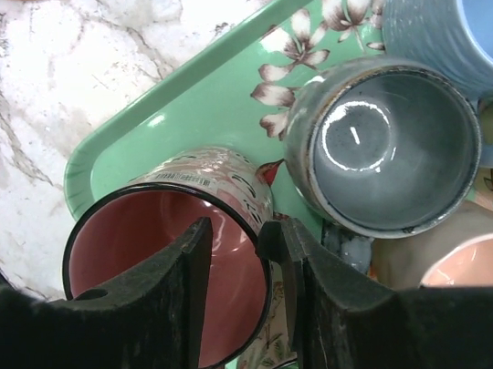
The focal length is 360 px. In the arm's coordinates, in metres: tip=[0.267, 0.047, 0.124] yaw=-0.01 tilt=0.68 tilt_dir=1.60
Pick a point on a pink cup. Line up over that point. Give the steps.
Pink cup: pixel (212, 182)
Spot straight below the gripper: (245, 223)
Gap right in the picture ≈ -0.014 m
Gap up in the picture ≈ 0.016 m
Picture right, in the arm's axes = (cos(yaw), sin(yaw)) = (cos(-0.01), sin(-0.01)) = (1.000, -0.010)
Picture up, in the arm's axes = (-sin(yaw), cos(yaw)) = (0.010, 1.000)
Move = gap right · picture right + gap up · picture up = -0.014 · (1.000, -0.010) + 0.016 · (0.010, 1.000) = (-0.014, 0.016) m
New position = tip + move = (0.267, 0.047) + (-0.014, 0.016) = (0.253, 0.063) m
Distance to move = √((-0.014)² + 0.016²) = 0.021 m
Lined up to begin with (within 0.02 m)? 0.021 ≥ 0.02, so no
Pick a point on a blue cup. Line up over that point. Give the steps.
Blue cup: pixel (444, 4)
Spot straight below the gripper: (245, 223)
Gap right in the picture ≈ 0.087 m
Gap up in the picture ≈ 0.092 m
Picture right, in the arm's axes = (cos(yaw), sin(yaw)) = (cos(-0.01), sin(-0.01)) = (1.000, -0.010)
Picture up, in the arm's axes = (-sin(yaw), cos(yaw)) = (0.010, 1.000)
Move = gap right · picture right + gap up · picture up = 0.087 · (1.000, -0.010) + 0.092 · (0.010, 1.000) = (0.088, 0.091) m
New position = tip + move = (0.267, 0.047) + (0.088, 0.091) = (0.355, 0.138) m
Distance to move = √(0.088² + 0.091²) = 0.127 m
Lined up to begin with (within 0.02 m)? 0.127 ≥ 0.02, so no
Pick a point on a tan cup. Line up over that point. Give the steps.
Tan cup: pixel (477, 263)
Spot straight below the gripper: (245, 223)
Gap right in the picture ≈ 0.156 m
Gap up in the picture ≈ -0.060 m
Picture right, in the arm's axes = (cos(yaw), sin(yaw)) = (cos(-0.01), sin(-0.01)) = (1.000, -0.010)
Picture up, in the arm's axes = (-sin(yaw), cos(yaw)) = (0.010, 1.000)
Move = gap right · picture right + gap up · picture up = 0.156 · (1.000, -0.010) + (-0.060) · (0.010, 1.000) = (0.155, -0.062) m
New position = tip + move = (0.267, 0.047) + (0.155, -0.062) = (0.422, -0.015) m
Distance to move = √(0.155² + (-0.062)²) = 0.167 m
Lined up to begin with (within 0.02 m)? 0.167 ≥ 0.02, so no
